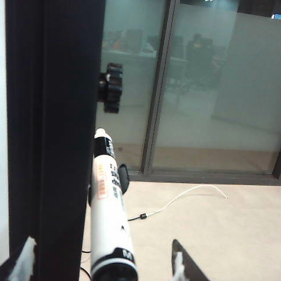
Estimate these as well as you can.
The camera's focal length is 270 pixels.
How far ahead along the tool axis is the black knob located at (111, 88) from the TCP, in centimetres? 4.3 centimetres more.
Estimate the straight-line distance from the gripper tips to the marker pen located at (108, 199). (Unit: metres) Close to 0.021 metres.
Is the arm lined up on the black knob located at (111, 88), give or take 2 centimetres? No
